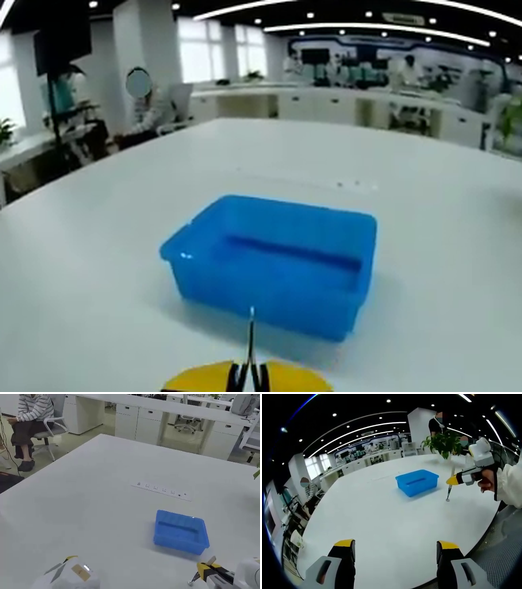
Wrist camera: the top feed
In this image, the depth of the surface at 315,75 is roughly 5.23m.
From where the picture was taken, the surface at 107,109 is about 4.19m away.
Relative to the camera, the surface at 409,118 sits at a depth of 3.92m.
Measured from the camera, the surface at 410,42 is 4.49m away.
